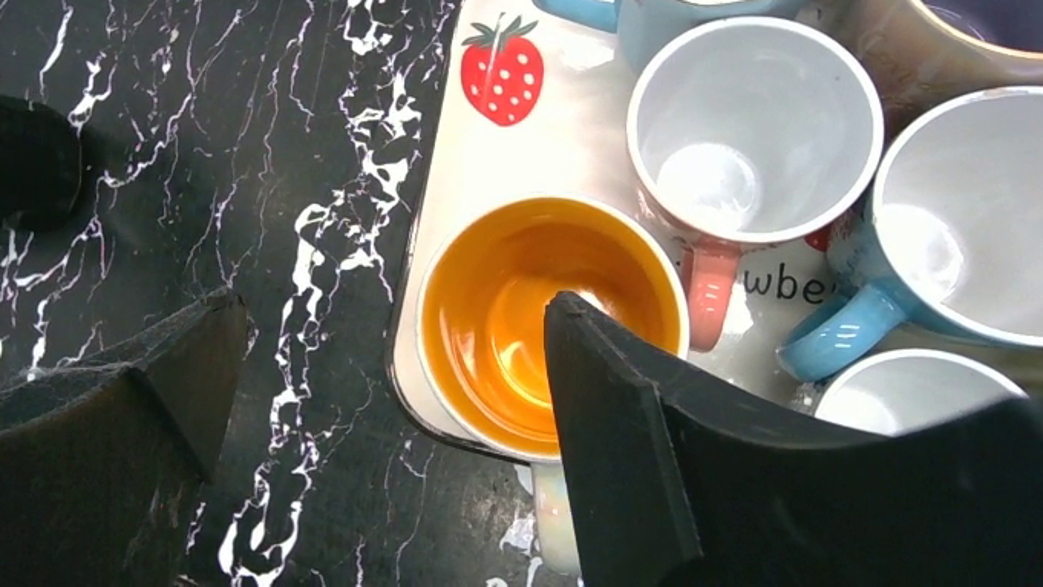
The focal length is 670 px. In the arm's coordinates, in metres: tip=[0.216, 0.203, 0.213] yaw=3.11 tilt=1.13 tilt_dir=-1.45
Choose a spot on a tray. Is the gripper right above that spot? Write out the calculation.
Tray: pixel (512, 154)
Going straight down, the gripper lands at: (477, 334)
Error right in the picture ≈ 0.000 m
Error up in the picture ≈ 0.101 m
Picture right, in the arm's axes = (cos(yaw), sin(yaw)) = (cos(3.11), sin(3.11)) = (-1.000, 0.032)
Picture up, in the arm's axes = (-sin(yaw), cos(yaw)) = (-0.032, -1.000)
Move = error right × picture right + error up × picture up = 0.000 × (-1.000, 0.032) + 0.101 × (-0.032, -1.000) = (-0.003, -0.101) m
New position = tip + move = (0.216, 0.203) + (-0.003, -0.101) = (0.213, 0.102) m
Distance to move = √((-0.003)² + (-0.101)²) = 0.101 m
Lined up (within 0.02 m)? 0.101 ≥ 0.02, so no
